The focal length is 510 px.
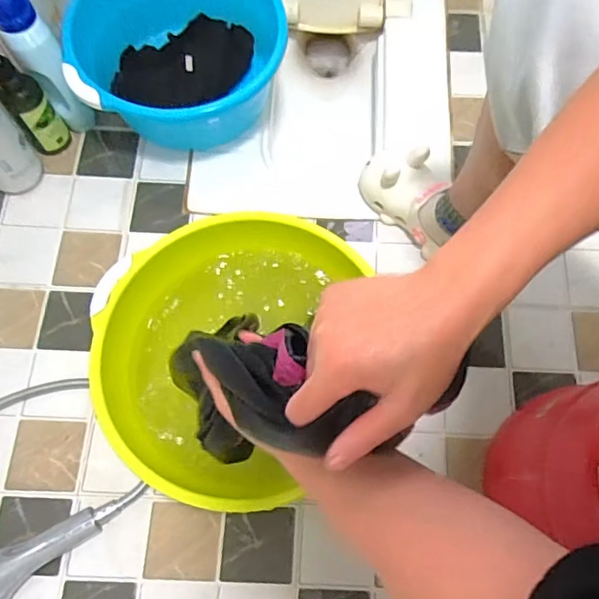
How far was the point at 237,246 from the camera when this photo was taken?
28.12 inches

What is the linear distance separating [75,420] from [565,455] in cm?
63.4

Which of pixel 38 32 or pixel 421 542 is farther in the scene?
pixel 38 32

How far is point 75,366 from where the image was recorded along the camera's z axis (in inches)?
30.05

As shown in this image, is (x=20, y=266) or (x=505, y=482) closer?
(x=505, y=482)

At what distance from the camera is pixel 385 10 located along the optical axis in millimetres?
1036

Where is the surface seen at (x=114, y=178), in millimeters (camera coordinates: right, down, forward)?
(-308, -201, 891)

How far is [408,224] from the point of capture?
2.633 ft

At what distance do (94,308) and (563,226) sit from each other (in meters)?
0.534

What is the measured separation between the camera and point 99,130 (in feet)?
3.051

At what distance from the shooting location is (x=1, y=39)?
78.9 cm

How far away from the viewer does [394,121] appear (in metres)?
1.166

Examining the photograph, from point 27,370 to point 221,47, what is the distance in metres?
0.641

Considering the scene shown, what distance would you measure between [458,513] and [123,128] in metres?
0.871

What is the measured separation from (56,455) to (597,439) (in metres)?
0.678

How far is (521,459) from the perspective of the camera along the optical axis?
23.26 inches

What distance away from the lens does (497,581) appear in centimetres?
24.3

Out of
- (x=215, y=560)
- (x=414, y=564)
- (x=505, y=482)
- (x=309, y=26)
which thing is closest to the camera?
(x=414, y=564)

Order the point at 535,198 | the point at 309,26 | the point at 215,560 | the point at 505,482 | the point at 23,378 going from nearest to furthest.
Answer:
the point at 535,198
the point at 505,482
the point at 215,560
the point at 23,378
the point at 309,26

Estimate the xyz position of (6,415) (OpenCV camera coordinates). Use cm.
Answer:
(-41.0, 16.4, 73.6)

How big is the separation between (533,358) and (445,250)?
20.65 inches

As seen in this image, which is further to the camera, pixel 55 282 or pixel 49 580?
pixel 55 282

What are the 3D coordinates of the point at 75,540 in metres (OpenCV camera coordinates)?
(-0.288, 0.311, 0.662)
